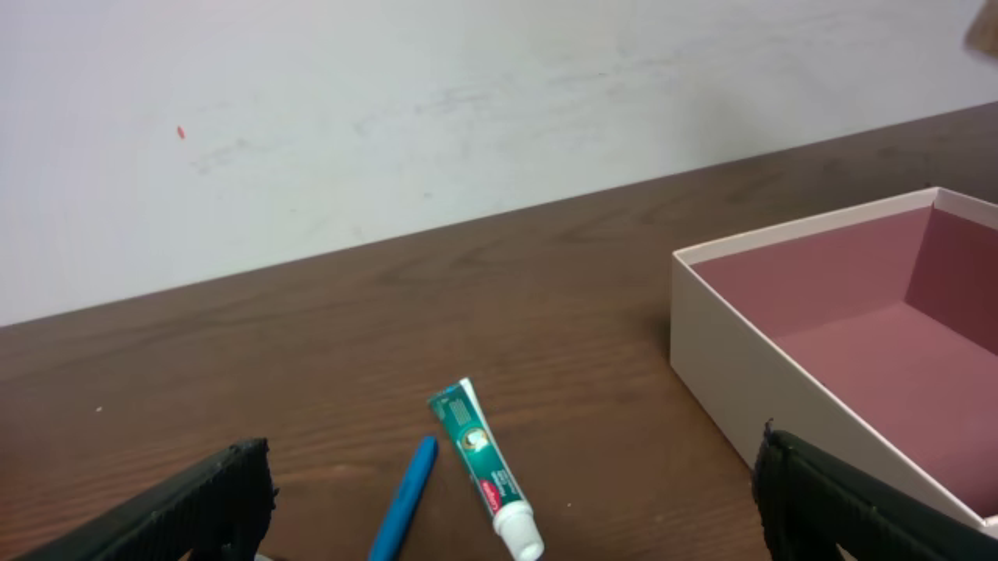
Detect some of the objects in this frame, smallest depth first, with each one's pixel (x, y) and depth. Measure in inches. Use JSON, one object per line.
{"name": "blue pen", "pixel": [398, 518], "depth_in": 10.6}
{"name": "green toothpaste tube", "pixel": [457, 407], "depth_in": 13.0}
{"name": "white box", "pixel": [867, 334], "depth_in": 13.7}

